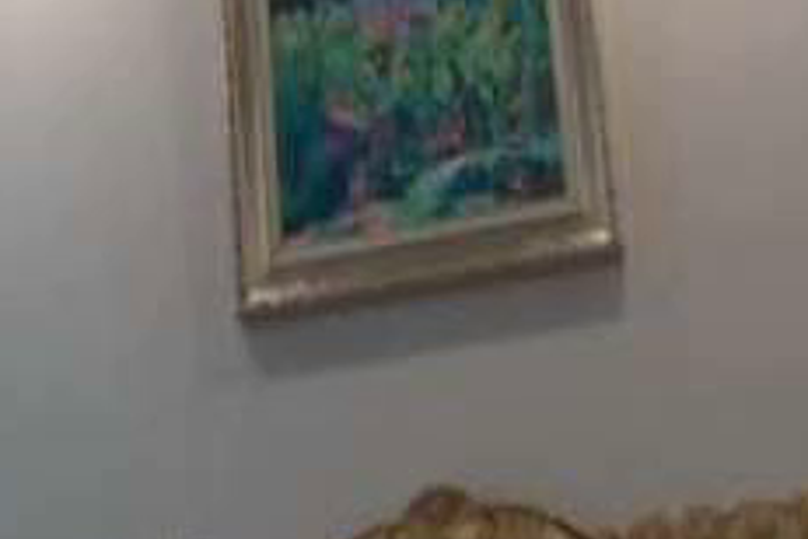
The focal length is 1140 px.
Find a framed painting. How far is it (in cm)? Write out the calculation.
Position in the image: (424, 89)
Edges: (229, 114), (600, 67)
Span in pixels = √((600 − 229)² + (114 − 67)²) = 374 px
Real span ≈ 78.2 cm
Distance from the camera = focal length × real span ÷ span in pixels = 1140 × 78.2 ÷ 374 = 238.4 cm
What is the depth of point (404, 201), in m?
2.35
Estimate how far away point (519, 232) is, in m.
2.31
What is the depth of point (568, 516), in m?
2.18
